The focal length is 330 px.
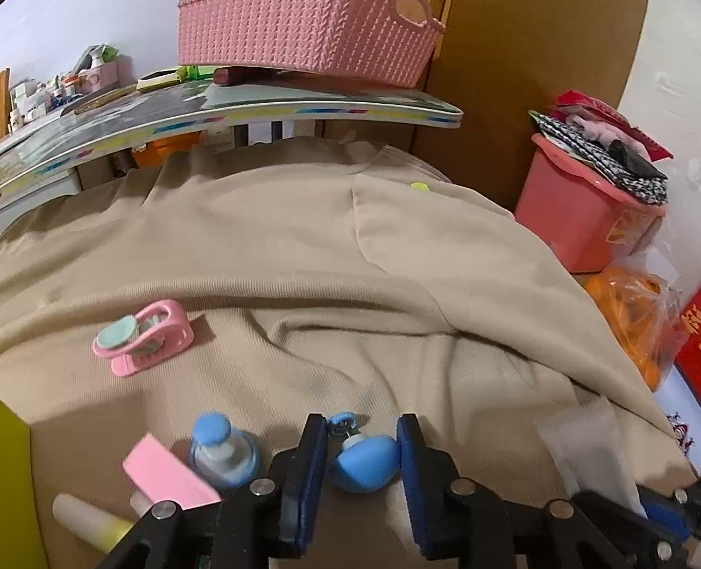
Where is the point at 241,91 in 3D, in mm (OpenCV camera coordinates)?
(-107, -195, 274)

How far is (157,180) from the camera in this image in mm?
256

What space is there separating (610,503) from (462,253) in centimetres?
15.9

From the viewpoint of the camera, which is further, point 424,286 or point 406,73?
point 406,73

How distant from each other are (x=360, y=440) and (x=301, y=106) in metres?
0.241

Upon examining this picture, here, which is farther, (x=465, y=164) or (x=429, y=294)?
(x=465, y=164)

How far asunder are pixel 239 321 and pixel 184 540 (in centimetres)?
11.0

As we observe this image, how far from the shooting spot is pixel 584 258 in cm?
50.3

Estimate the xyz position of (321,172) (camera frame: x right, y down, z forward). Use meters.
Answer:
(-0.024, -0.094, 0.266)

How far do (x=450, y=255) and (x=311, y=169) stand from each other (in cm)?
14.7

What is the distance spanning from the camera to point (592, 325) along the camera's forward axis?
0.168 m

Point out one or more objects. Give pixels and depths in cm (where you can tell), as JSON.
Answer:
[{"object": "pink basket", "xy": [307, 30]}, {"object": "pale tube", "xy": [89, 519]}, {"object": "pink clip", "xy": [144, 339], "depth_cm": 12.5}, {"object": "pink block", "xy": [169, 478], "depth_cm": 8.2}, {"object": "raised board", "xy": [237, 110], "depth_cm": 22.1}, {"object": "blue egg-shaped keychain", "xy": [364, 462], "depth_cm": 9.8}]

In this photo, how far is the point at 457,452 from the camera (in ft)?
0.389

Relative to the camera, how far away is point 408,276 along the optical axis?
17.3 cm

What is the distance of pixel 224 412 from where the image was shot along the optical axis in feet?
0.404

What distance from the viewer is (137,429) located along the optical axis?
11.1cm

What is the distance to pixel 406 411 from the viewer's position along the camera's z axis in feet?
0.431

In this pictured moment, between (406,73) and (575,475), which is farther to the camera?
(406,73)
